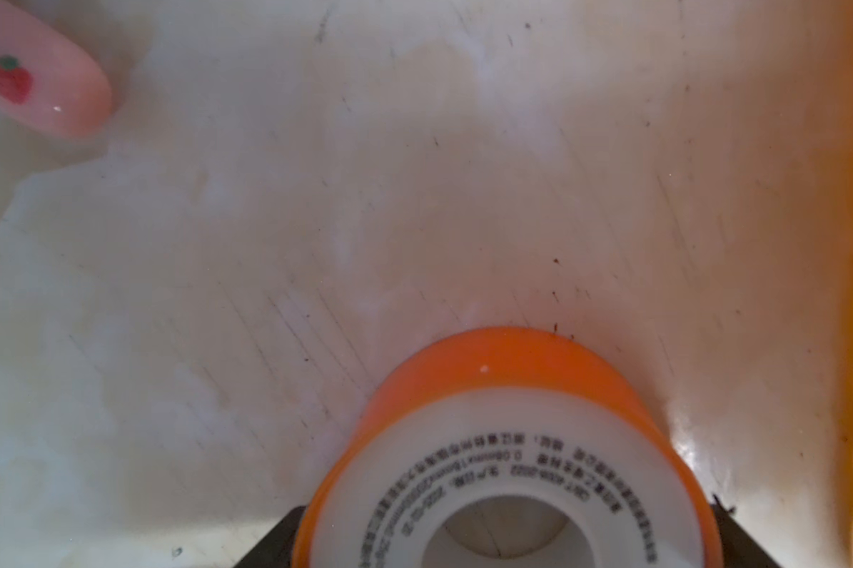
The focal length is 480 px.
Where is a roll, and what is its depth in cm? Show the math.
Position in the image: (506, 422)
Endpoints: (303, 519), (712, 519)
Size in pixels = 712 - 303 = 409 px
Actual size ≈ 6.1 cm
Depth = focal length * actual size / size in pixels = 480 * 6.1 / 409 = 7.2 cm
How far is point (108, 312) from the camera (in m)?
0.092
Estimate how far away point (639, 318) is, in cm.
9.5
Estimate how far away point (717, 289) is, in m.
0.094
